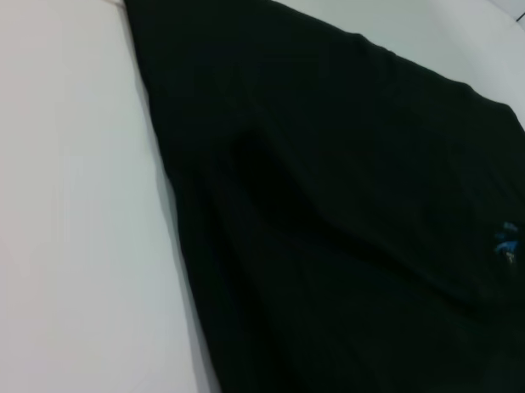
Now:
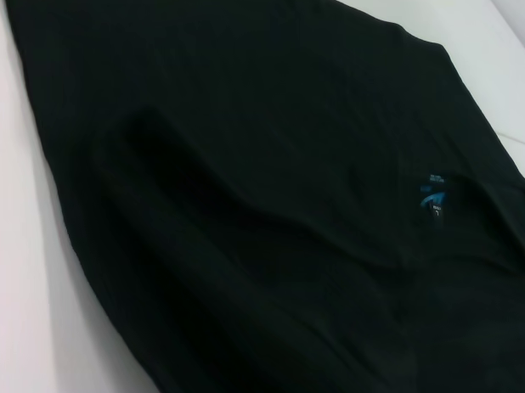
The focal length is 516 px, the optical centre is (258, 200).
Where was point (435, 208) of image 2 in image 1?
[508, 255]
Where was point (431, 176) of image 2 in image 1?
[505, 224]
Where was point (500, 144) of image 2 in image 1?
out of view
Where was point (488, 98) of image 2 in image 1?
out of view
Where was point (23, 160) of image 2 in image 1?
[149, 177]
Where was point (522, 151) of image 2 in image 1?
out of view
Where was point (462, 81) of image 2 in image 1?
out of view
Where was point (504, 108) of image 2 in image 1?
out of view
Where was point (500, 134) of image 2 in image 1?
out of view
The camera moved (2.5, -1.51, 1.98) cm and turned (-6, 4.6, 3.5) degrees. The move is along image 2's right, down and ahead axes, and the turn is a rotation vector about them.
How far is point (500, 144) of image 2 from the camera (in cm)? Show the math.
Same point in image 1: out of view, so can't triangulate
Estimated depth ≈ 56.5 cm
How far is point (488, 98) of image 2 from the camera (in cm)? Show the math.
Same point in image 1: out of view, so can't triangulate
Estimated depth ≈ 65.3 cm
